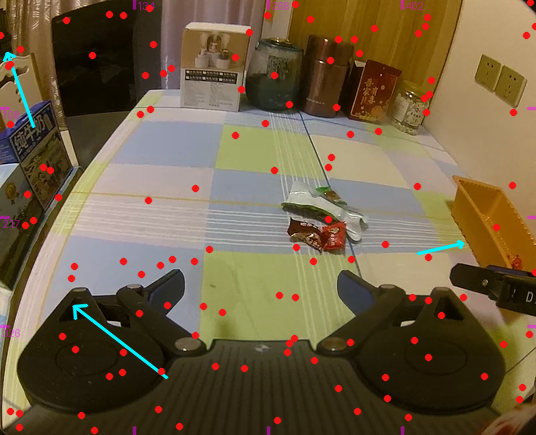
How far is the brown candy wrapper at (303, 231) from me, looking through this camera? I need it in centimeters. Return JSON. {"value_cm": 29.1}
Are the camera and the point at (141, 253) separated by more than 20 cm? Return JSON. {"value": true}
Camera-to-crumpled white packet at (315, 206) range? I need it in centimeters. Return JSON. {"value_cm": 31.7}
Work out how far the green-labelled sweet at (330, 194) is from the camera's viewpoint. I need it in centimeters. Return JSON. {"value_cm": 34.8}
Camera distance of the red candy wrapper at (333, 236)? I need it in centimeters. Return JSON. {"value_cm": 28.7}
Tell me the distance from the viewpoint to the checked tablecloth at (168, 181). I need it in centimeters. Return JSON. {"value_cm": 33.5}
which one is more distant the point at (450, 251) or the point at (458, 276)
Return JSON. {"value": "point at (450, 251)"}
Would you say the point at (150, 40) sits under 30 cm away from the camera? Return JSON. {"value": false}
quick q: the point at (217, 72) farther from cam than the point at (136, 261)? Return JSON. {"value": true}
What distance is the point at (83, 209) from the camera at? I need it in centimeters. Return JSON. {"value_cm": 27.5}
